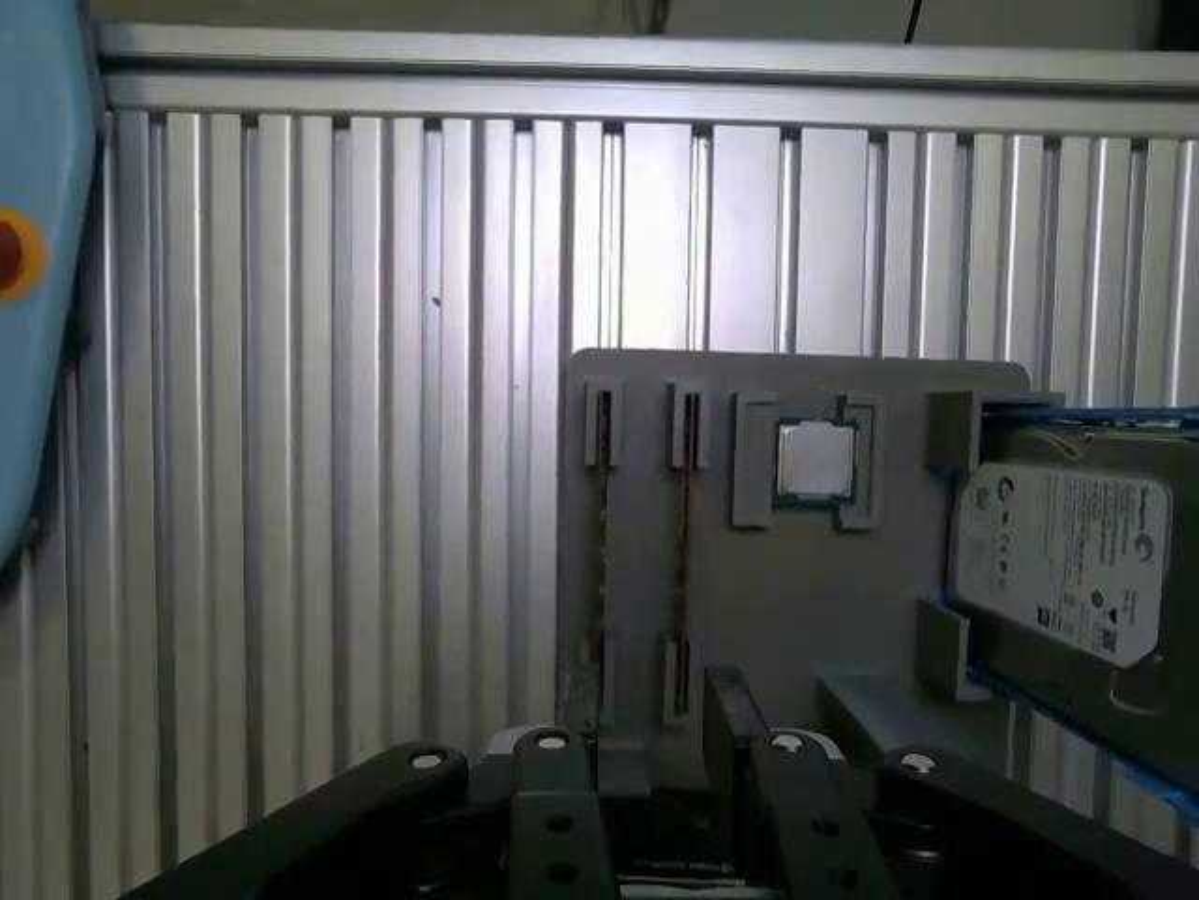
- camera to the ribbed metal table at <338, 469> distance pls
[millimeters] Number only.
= 329
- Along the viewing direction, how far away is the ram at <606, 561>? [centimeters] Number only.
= 32.5
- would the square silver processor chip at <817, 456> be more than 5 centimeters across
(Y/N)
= N
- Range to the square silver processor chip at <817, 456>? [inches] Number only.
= 12.3
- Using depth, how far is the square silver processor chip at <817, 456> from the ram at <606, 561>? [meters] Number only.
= 0.101
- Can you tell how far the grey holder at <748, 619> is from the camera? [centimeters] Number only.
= 32.8
